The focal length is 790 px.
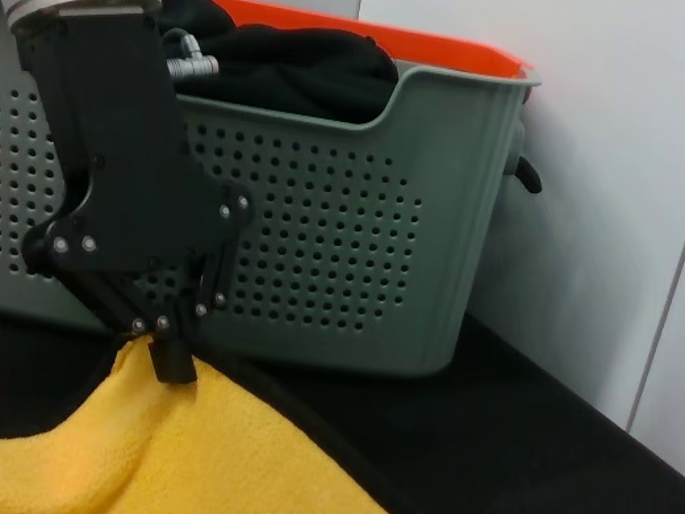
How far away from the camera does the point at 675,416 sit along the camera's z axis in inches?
20.41

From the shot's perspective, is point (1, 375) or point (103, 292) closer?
point (103, 292)

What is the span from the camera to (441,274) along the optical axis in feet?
1.553

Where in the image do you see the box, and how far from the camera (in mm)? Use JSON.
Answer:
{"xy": [347, 258], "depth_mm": 458}

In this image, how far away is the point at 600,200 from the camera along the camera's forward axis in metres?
0.562

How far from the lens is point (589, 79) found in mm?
565

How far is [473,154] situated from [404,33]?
0.792ft

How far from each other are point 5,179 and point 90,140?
0.205m

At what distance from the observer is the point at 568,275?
0.592 meters

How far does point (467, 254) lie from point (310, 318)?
3.99 inches

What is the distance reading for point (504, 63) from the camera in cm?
59.9

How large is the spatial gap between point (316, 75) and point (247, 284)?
125 mm

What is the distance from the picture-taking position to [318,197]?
0.443m

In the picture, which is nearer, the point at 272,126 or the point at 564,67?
the point at 272,126

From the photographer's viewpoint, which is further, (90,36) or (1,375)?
(1,375)

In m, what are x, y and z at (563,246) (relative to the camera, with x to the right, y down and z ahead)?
(0.167, -0.008, 0.594)

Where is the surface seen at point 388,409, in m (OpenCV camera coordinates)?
(0.028, 0.093, 0.481)

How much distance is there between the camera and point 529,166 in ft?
1.753
